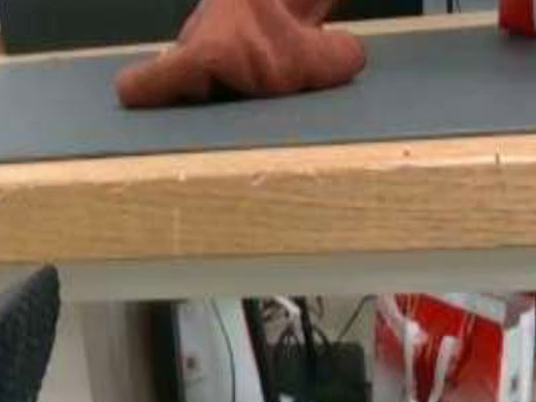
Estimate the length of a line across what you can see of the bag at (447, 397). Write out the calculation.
True size ≈ 31.8 cm
Opposite edges: (372, 394), (531, 401)
Size in pixels = sqrt((531 - 372)^2 + (401 - 394)^2) = 159 px
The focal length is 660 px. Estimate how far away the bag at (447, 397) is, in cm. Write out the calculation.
Depth = focal length * true size / size in pixels = 660 * 31.8 / 159 = 132.0 cm
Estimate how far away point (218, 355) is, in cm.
120.6
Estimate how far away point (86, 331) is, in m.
1.01
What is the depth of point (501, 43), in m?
0.44
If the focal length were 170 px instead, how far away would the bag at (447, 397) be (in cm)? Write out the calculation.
Depth = focal length * true size / size in pixels = 170 * 31.8 / 159 = 34.0 cm
